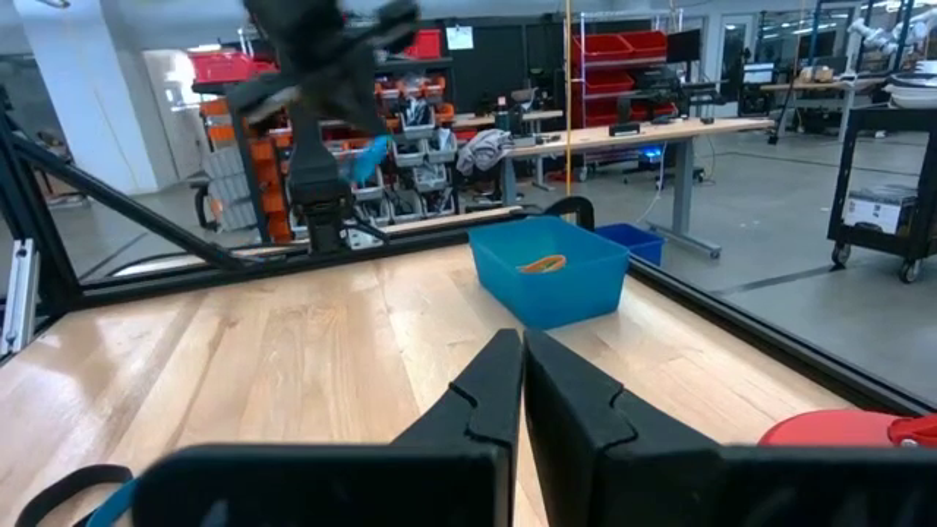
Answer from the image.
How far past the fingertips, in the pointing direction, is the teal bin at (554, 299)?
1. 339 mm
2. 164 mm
1.
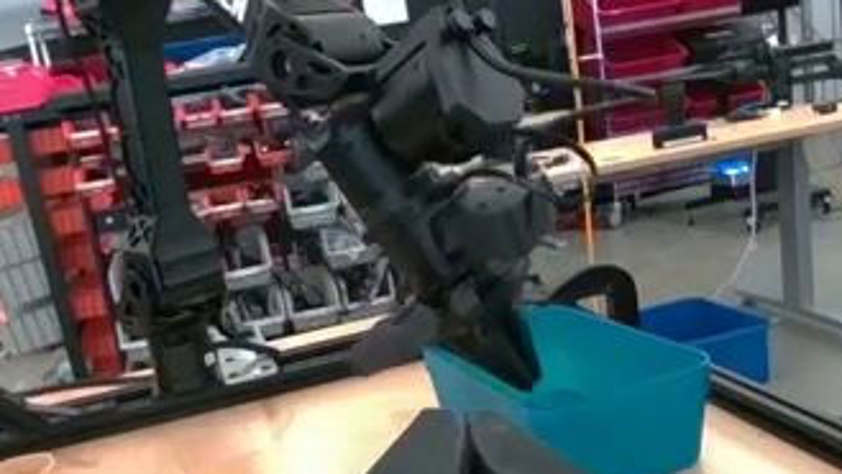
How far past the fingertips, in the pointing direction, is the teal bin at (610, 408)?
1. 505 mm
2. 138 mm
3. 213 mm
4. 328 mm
4.
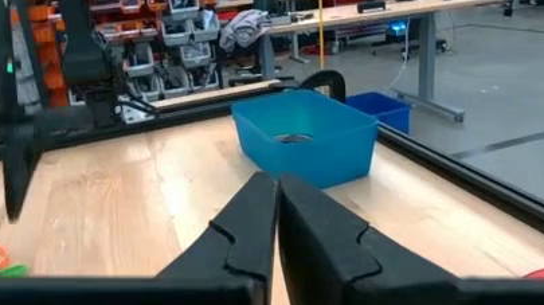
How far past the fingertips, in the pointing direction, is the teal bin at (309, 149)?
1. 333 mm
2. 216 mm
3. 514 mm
1.
